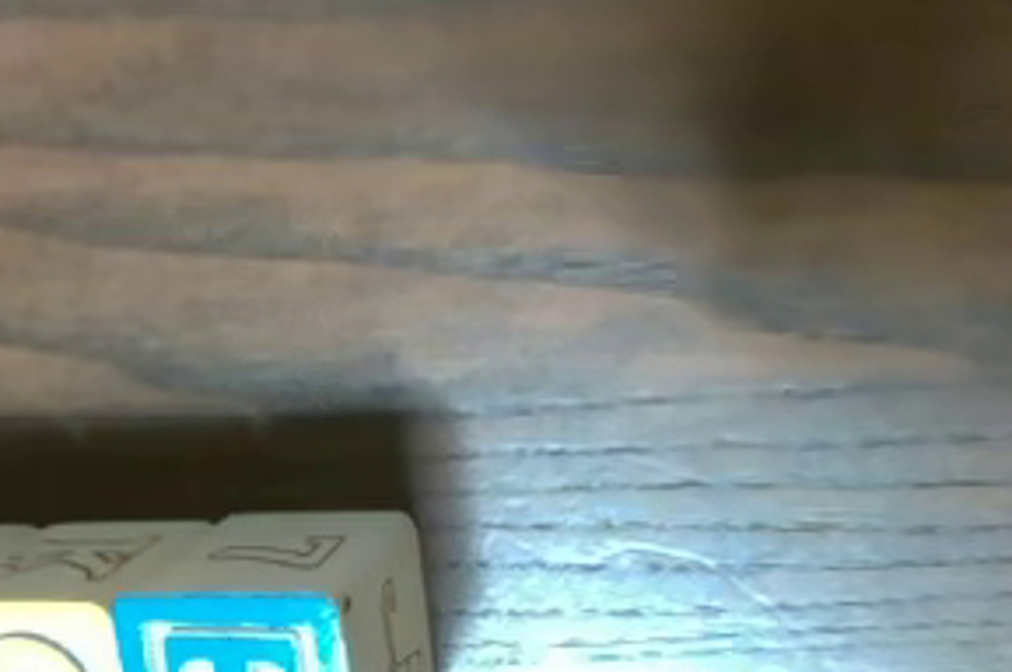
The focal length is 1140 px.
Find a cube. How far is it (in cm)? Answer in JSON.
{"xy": [278, 635], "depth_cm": 13.5}
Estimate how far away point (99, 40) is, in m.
0.156
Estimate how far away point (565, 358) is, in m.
0.152
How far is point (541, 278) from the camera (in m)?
0.150
